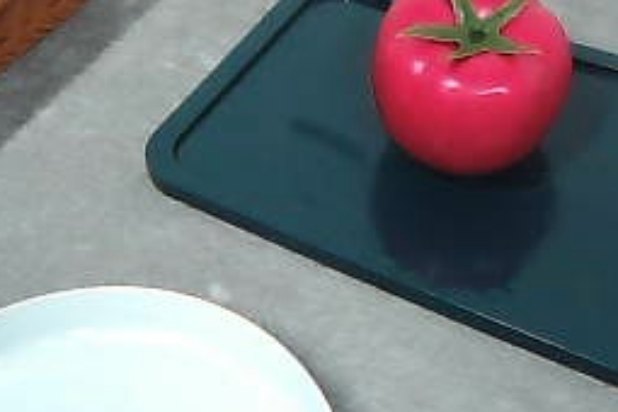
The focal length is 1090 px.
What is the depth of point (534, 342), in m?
0.401
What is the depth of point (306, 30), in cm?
53.5
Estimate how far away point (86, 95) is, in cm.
52.5
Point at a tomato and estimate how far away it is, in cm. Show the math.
Position in the image: (471, 61)
Edges: (374, 71), (570, 71)
Apparent size = 570 - 374 = 196 px
True size: about 7.5 cm
Depth = focal length * true size / apparent size = 1090 * 7.5 / 196 = 41.7 cm
